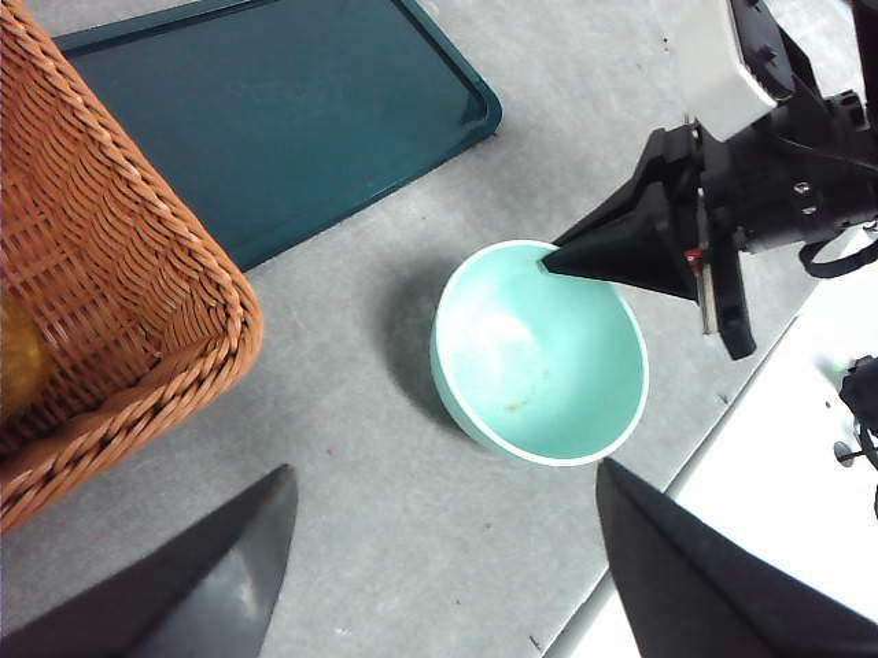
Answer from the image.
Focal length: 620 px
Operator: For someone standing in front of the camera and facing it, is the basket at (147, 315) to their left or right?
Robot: right
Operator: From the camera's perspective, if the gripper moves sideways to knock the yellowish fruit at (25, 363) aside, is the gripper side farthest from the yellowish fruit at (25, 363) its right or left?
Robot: right
